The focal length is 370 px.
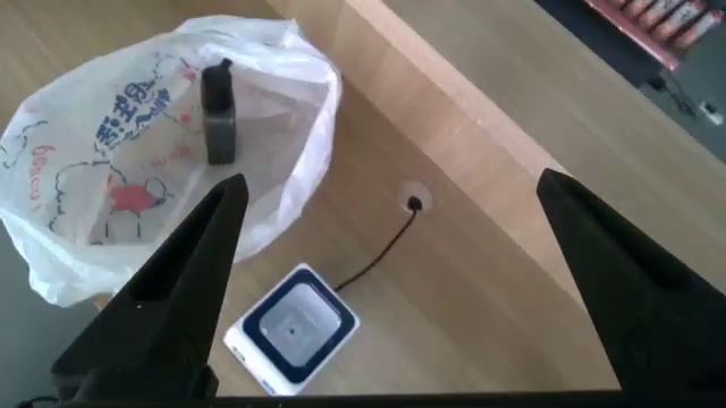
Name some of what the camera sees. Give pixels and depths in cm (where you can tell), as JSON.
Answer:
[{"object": "scanner", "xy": [293, 329]}, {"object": "black bottle", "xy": [218, 113], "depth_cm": 42.1}, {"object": "bag", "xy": [284, 102]}]

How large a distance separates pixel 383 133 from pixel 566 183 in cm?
49.0

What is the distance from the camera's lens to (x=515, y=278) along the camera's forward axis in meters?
0.553

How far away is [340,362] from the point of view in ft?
1.431

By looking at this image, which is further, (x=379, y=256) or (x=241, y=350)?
(x=379, y=256)

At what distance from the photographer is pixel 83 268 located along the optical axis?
0.277m

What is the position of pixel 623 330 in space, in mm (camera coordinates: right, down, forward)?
(58, 29, 84)

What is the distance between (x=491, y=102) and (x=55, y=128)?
397 millimetres

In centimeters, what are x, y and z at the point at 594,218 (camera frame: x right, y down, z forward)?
(6.0, 0.4, 9.8)

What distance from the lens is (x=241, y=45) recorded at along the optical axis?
1.289 feet

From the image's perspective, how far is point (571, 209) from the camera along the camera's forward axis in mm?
104

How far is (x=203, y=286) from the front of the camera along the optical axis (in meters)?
0.087

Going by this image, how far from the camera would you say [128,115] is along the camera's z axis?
405mm

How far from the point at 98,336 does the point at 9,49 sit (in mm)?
579

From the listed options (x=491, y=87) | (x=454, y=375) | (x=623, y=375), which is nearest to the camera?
(x=623, y=375)

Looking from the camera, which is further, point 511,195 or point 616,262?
point 511,195

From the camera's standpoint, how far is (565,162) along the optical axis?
1.049 ft

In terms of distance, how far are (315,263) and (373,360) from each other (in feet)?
0.453
